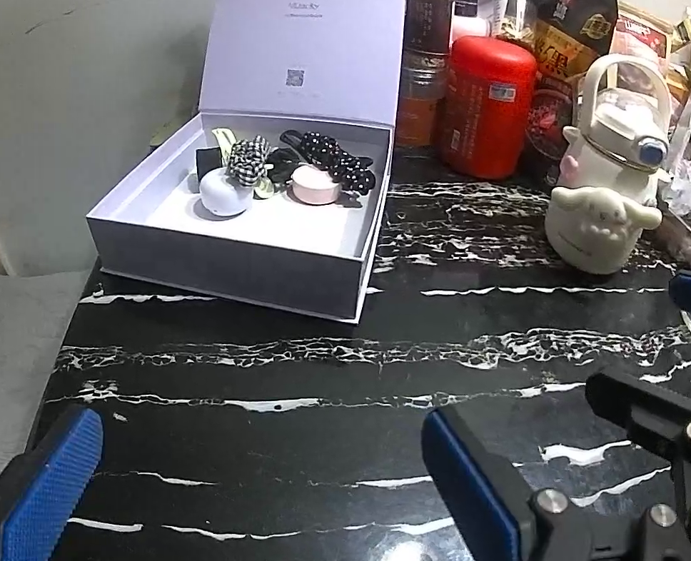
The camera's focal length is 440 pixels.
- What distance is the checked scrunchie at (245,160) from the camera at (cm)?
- Approx. 37.9 cm.
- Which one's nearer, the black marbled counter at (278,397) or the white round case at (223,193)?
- The black marbled counter.
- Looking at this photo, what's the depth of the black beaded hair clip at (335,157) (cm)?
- Approx. 42.2 cm.
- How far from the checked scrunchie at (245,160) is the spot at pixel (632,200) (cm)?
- Approx. 34.3 cm.
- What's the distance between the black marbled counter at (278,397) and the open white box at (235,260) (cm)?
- Approx. 10.2 cm.
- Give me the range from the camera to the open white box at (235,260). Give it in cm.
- Approx. 30.5 cm.
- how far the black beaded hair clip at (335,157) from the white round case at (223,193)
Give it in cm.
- Approx. 11.6 cm.
